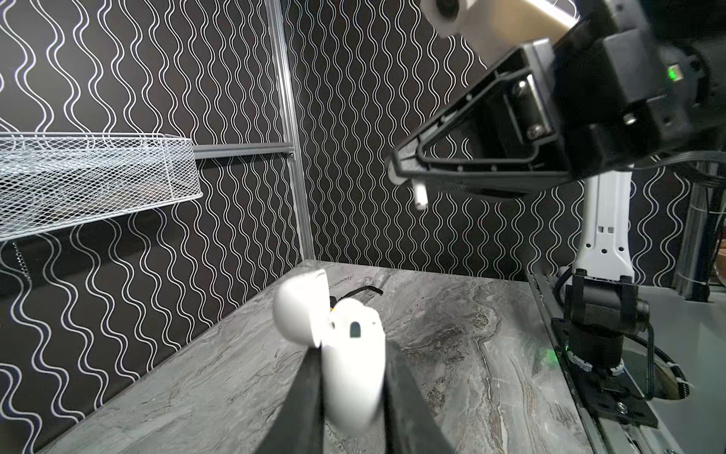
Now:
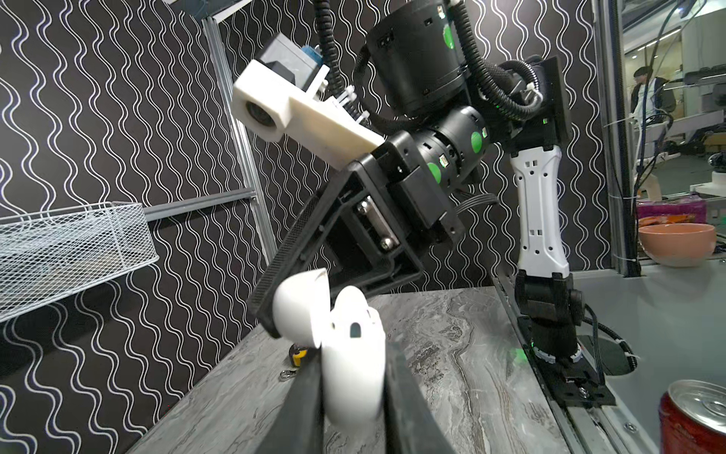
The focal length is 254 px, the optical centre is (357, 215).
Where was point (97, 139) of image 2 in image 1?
[154, 71]
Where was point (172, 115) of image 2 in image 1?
[223, 56]
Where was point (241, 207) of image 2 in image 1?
[279, 161]
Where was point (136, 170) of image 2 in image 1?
[187, 108]
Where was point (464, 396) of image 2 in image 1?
[484, 382]
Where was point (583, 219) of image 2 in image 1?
[649, 228]
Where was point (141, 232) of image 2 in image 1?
[189, 167]
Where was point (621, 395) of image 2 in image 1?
[665, 420]
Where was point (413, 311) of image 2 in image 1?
[438, 292]
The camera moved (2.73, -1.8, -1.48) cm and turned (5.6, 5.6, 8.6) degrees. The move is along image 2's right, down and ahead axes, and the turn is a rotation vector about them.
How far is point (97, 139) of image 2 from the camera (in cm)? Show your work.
Match in image 1: (154, 71)
Lens distortion: small, but non-square pixels can throw off triangulation
Estimated depth ~ 54.4 cm
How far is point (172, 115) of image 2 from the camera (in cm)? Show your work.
Match in image 1: (223, 56)
Lens distortion: small, but non-square pixels can throw off triangulation
Estimated depth ~ 71.3 cm
